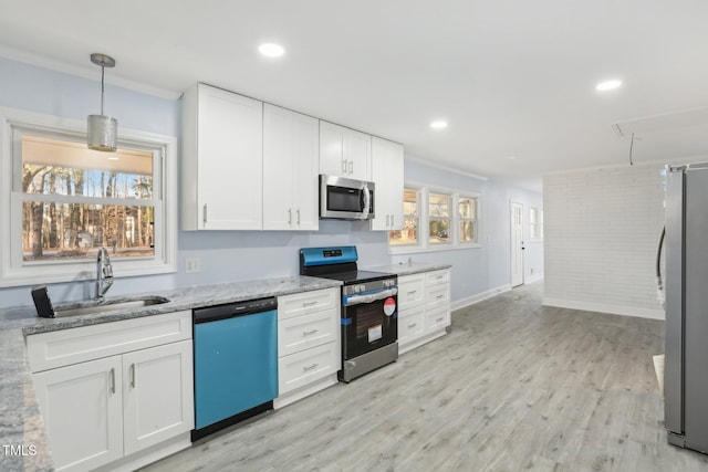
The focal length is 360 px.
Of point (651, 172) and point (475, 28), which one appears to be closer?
point (475, 28)

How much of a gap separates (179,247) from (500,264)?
6.63 metres

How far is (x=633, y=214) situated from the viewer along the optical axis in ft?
18.8

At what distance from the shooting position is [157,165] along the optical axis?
2801mm

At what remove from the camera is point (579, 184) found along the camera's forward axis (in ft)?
20.5

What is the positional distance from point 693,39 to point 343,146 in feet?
8.58

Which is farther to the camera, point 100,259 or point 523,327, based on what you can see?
point 523,327

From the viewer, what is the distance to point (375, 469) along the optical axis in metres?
2.09

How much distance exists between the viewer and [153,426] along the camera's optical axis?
2113 millimetres

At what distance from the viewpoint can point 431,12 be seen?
71.3 inches

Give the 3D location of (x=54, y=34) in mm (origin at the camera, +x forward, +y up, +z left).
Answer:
(2002, 1112, 1653)

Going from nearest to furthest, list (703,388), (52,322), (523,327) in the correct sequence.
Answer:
1. (52,322)
2. (703,388)
3. (523,327)

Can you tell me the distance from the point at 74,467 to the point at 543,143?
5.07 meters

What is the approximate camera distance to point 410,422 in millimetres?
2580

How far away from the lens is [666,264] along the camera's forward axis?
2.32 metres

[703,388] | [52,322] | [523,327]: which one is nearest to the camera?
[52,322]

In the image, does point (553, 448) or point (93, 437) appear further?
point (553, 448)

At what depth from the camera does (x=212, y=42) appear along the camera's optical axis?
2.09m

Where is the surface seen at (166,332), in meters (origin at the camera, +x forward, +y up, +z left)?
(2.17, -0.58, 1.12)

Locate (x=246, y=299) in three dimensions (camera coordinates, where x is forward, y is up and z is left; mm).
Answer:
(2506, -436, 746)

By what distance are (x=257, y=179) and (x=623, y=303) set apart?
19.8ft

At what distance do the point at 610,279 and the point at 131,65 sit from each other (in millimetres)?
6922

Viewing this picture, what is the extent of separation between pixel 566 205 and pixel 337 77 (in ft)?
17.9
